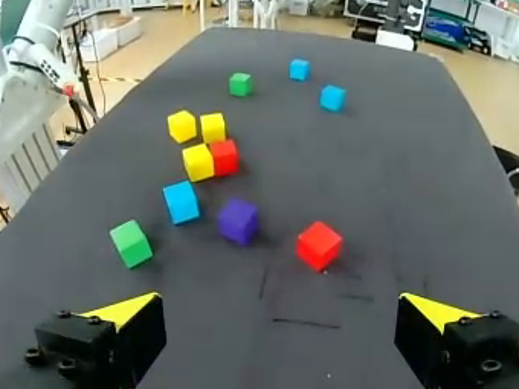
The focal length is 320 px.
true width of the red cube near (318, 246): 4.0 cm
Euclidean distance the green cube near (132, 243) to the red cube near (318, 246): 17.3 cm
